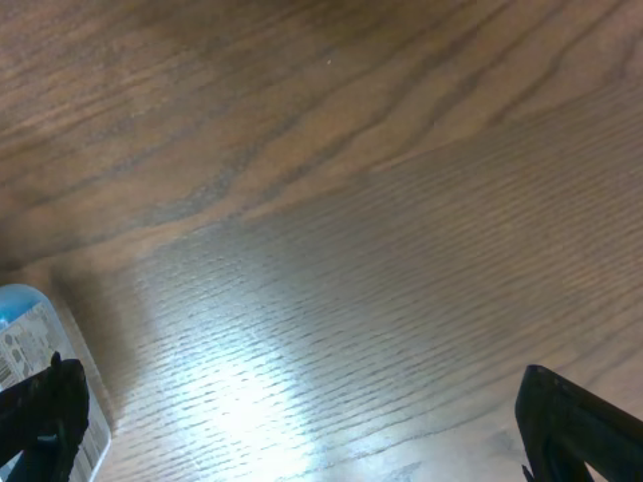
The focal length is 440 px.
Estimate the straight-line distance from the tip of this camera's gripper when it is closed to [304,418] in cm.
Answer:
18.2

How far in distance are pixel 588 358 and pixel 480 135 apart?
153mm

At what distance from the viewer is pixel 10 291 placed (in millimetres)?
198

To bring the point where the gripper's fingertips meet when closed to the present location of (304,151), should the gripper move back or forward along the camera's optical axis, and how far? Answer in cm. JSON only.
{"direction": "forward", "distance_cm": 13.5}

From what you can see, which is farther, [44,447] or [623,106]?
[623,106]

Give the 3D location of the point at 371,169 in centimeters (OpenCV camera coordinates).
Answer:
(2.7, -3.8, 23.5)

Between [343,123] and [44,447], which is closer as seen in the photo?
[44,447]

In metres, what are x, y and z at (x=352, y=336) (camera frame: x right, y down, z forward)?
(0.018, 0.056, 0.254)

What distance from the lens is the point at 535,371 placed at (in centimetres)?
9.3

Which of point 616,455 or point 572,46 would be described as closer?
point 616,455

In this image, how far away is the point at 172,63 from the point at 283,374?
0.180 m

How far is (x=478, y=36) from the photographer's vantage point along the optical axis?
0.741ft

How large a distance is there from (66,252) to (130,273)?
0.036 meters

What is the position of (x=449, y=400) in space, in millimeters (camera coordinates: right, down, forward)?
(78, 97, 267)

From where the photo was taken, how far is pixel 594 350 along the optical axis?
269mm

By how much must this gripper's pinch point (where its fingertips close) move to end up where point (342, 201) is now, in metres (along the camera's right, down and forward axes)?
(0.016, -0.056, 0.142)

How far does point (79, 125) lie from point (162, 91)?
0.152ft

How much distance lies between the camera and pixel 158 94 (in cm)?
21.7

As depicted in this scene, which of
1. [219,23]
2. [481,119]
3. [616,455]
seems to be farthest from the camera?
[481,119]

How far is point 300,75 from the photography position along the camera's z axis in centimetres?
22.2

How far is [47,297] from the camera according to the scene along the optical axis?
23.4 centimetres

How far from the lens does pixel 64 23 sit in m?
0.206

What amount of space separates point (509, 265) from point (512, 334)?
0.042 meters

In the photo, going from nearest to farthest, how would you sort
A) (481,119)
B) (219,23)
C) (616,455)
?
(616,455)
(219,23)
(481,119)

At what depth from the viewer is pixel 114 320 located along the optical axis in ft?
0.786

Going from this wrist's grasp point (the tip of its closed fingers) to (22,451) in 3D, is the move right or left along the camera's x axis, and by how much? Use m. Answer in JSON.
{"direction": "left", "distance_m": 0.051}

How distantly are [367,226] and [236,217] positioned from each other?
7.2 cm
